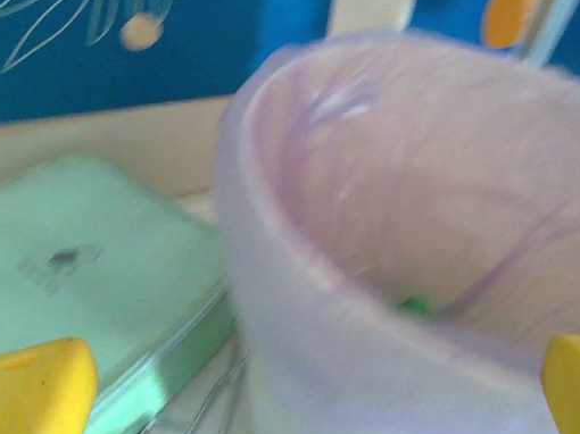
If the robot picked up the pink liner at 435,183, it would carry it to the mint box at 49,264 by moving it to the left in the frame.
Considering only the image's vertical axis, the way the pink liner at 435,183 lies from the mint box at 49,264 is up.
